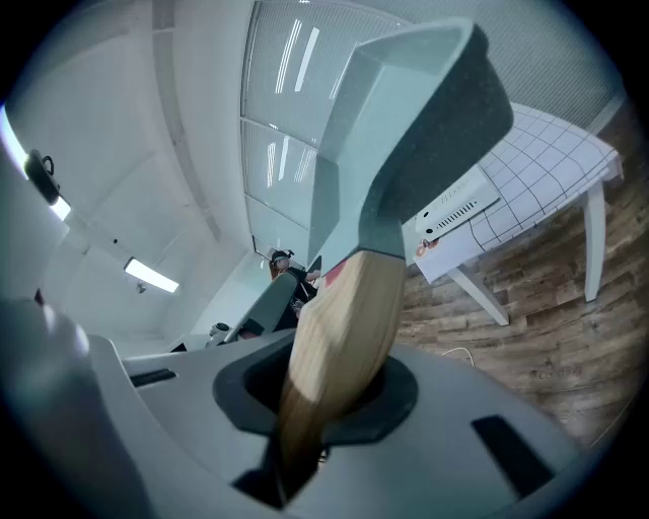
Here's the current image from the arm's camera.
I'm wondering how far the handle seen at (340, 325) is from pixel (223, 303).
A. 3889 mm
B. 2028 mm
A

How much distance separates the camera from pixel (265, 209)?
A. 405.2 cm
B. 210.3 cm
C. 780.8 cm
B

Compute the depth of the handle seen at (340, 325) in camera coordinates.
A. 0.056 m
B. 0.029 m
A

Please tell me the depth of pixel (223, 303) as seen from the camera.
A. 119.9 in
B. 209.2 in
A

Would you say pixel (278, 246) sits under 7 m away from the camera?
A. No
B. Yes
B

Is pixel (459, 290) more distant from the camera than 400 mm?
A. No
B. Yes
B

